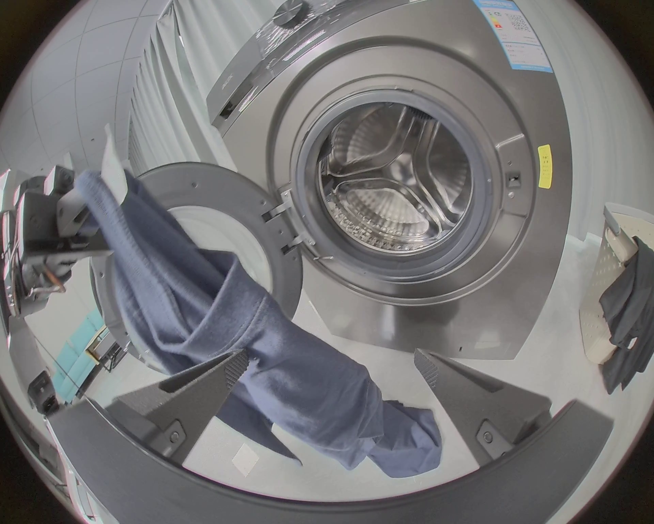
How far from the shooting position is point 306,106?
22.8cm

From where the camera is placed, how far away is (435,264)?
0.280 metres

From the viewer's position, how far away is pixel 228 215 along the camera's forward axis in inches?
11.57

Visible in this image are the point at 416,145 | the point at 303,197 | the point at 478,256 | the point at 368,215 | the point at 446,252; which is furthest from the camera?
the point at 368,215

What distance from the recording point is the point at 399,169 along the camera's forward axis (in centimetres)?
46.6

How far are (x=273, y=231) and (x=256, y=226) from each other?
0.119 feet

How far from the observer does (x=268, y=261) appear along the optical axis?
352mm

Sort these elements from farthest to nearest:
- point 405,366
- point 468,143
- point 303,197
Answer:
point 405,366, point 303,197, point 468,143

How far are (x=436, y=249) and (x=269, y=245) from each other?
336 millimetres

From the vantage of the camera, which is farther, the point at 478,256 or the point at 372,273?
the point at 372,273

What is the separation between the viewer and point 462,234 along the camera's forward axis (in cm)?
24.3

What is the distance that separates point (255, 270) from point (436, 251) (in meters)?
0.360

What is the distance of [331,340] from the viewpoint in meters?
0.646

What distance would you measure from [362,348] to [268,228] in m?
0.489

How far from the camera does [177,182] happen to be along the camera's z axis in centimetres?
23.0

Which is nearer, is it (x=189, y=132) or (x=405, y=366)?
(x=405, y=366)

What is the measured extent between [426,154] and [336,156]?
293 millimetres

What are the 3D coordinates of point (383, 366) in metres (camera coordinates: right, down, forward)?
(0.171, 0.323, 0.482)

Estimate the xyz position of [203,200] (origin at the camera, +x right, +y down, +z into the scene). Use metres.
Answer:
(-0.219, -0.107, 0.264)

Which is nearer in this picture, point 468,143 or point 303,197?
point 468,143

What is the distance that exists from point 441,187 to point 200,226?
59.4 centimetres

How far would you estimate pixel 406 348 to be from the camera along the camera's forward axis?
46.6 cm

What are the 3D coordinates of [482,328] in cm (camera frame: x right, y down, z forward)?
(33.3, 14.5, 29.2)
